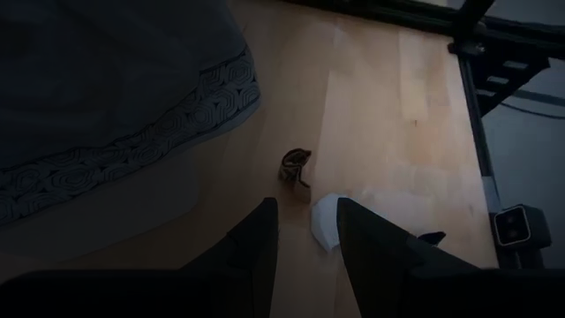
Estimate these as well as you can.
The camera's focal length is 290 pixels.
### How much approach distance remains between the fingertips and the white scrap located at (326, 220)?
21.1 cm.

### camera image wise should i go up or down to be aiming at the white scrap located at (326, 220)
Down.

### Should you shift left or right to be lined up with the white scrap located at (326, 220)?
Right.

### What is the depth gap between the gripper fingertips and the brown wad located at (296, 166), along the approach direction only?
21.9 cm.

